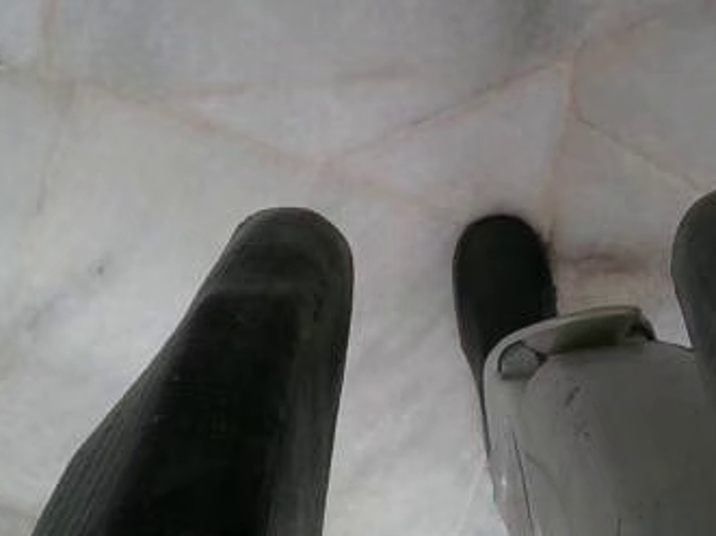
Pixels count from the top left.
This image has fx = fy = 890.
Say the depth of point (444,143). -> approx. 61.4 cm
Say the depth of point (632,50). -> approx. 59.0 cm
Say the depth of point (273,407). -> approx. 6.8 cm
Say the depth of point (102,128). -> approx. 64.4 cm
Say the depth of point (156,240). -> approx. 65.1 cm
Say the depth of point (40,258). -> approx. 66.5 cm
